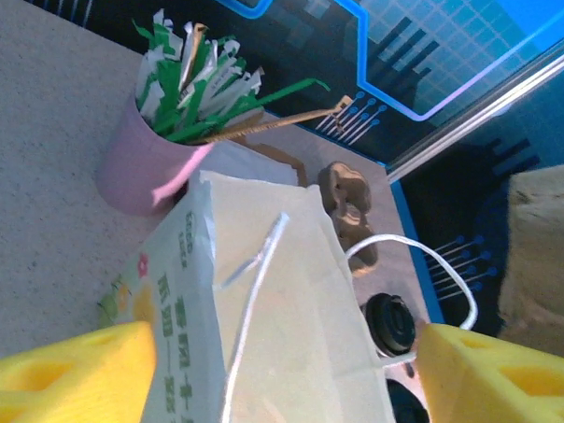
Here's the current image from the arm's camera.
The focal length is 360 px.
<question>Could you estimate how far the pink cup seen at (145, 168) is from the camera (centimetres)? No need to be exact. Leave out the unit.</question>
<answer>40</answer>
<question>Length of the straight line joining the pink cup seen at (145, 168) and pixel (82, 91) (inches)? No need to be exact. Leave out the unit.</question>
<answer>9</answer>
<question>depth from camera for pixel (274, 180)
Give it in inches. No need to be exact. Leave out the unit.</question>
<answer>24</answer>
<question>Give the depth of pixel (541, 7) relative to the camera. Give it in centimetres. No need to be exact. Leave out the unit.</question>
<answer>66</answer>
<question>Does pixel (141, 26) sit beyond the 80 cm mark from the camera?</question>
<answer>Nope.</answer>
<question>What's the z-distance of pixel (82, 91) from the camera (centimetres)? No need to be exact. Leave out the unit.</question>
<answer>52</answer>
